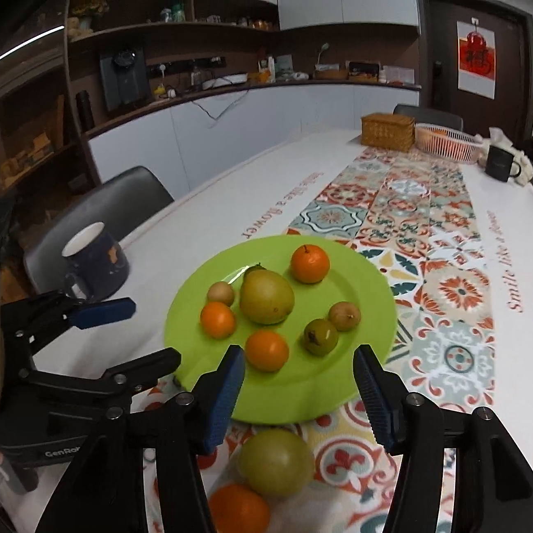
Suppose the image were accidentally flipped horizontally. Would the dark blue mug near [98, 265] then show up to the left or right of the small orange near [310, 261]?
Right
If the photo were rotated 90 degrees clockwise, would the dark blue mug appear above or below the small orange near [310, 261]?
Above
